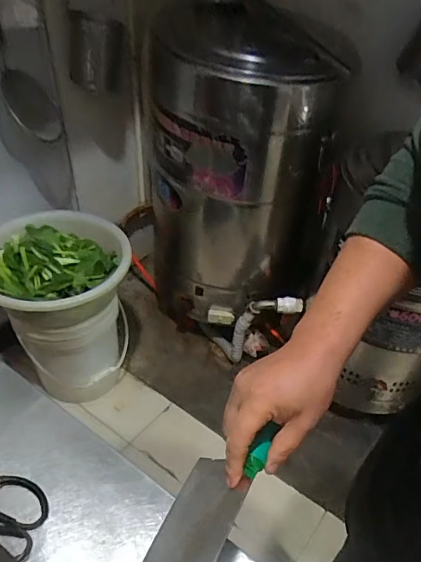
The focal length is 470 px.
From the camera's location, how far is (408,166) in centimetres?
43.7

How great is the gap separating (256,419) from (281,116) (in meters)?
0.981

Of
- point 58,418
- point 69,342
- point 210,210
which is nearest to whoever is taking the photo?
point 58,418

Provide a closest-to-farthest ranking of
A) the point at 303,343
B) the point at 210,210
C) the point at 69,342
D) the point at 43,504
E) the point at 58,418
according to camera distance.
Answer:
the point at 303,343
the point at 43,504
the point at 58,418
the point at 69,342
the point at 210,210

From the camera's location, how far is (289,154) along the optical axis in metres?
1.297

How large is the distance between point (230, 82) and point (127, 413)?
96.6cm

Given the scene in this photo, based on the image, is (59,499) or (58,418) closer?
(59,499)

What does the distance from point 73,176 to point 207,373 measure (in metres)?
0.809

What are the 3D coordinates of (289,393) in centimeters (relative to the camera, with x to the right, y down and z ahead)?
(6.7, 9.6, 38.5)

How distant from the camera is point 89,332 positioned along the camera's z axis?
4.289ft

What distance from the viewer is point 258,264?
1.561 metres

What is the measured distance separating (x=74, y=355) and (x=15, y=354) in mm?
373

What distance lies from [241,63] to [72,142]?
66.1 centimetres

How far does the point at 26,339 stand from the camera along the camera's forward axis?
1.262 m

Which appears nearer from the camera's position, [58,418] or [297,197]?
[58,418]

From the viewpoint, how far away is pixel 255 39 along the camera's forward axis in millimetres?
1324

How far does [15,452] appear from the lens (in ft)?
1.792

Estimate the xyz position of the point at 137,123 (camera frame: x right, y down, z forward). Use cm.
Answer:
(-22.4, -47.8, 158.9)

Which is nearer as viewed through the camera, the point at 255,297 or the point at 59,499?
the point at 59,499

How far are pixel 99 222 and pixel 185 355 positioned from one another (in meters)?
0.527

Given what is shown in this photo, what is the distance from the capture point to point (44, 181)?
5.333ft

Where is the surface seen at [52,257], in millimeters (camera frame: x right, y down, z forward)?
(-421, -52, 1305)

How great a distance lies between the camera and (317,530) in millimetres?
1204
